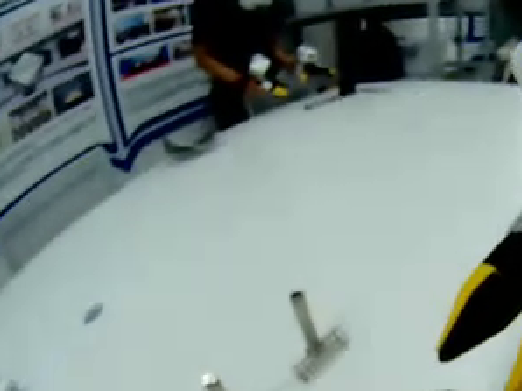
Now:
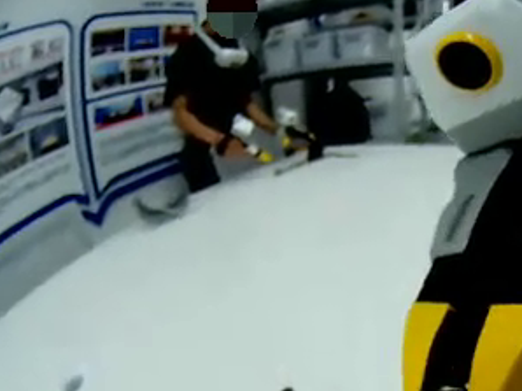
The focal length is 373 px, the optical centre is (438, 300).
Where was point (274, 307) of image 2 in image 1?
[295, 227]
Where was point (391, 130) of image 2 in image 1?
[425, 68]
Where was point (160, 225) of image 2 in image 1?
[186, 161]
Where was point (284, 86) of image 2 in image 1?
[315, 27]
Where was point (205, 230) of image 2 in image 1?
[232, 162]
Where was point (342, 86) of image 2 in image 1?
[374, 26]
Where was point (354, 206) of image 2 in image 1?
[383, 135]
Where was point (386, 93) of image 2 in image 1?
[420, 33]
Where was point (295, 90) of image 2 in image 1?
[326, 30]
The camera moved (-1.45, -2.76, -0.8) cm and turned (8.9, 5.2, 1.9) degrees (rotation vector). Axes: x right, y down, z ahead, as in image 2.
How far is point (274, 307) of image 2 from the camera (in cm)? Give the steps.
Match in image 1: (295, 227)
Lens distortion: too large to triangulate
Depth by eye ≈ 45.1 cm
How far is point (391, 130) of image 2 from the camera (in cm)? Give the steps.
Match in image 1: (425, 68)
Lens distortion: too large to triangulate
Depth by eye ≈ 221.0 cm
